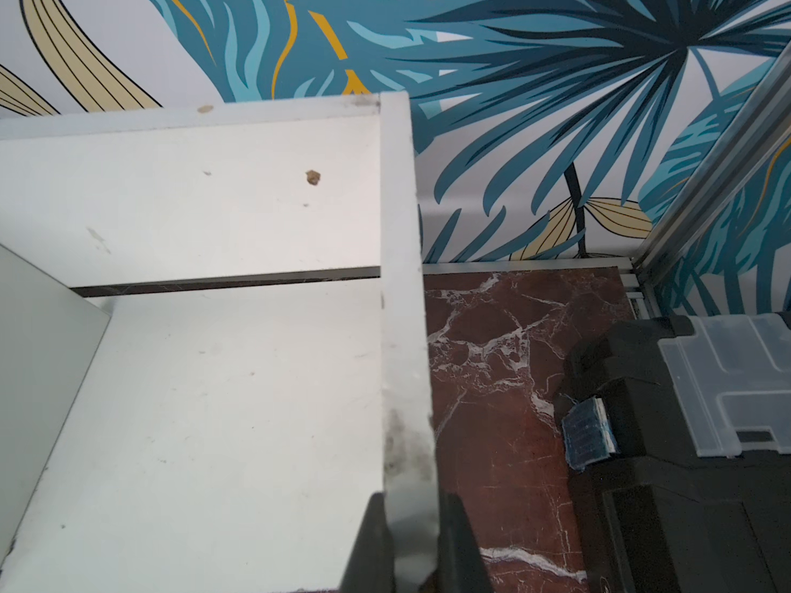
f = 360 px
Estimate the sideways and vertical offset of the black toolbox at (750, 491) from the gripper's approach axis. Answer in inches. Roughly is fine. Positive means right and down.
(+8, +4)
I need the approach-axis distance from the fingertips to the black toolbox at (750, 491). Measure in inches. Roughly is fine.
4
